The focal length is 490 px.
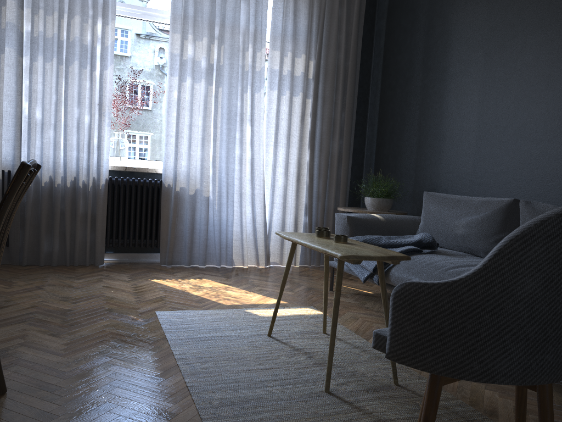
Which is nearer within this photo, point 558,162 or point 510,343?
point 510,343

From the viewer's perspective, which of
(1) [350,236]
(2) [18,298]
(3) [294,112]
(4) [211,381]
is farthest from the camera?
(3) [294,112]

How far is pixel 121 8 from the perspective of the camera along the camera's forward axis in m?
4.26

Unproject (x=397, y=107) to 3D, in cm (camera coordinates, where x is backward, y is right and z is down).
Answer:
(-454, 109, -103)

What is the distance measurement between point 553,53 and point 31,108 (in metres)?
3.67

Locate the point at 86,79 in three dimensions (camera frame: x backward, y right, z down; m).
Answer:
(-3.85, -1.54, -1.10)

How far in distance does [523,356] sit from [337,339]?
1440mm

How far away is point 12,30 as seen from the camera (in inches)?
146

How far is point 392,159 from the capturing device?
4594 mm

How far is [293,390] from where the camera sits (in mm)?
1871

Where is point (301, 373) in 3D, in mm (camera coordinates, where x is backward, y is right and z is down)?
(-2050, 84, 650)

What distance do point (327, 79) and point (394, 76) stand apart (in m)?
0.63

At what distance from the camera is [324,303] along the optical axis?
8.42ft

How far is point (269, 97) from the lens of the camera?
175 inches

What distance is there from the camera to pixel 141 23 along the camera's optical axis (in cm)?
436

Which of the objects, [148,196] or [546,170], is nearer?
[546,170]

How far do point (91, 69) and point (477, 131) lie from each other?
3.01 meters

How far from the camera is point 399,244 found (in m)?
3.10

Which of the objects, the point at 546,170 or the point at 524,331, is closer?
the point at 524,331

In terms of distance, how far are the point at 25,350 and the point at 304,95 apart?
326cm

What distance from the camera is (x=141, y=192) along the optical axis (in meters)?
4.26

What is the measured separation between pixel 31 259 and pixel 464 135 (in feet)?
11.6

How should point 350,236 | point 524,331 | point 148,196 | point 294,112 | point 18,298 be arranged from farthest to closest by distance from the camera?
point 294,112 > point 148,196 > point 350,236 > point 18,298 > point 524,331
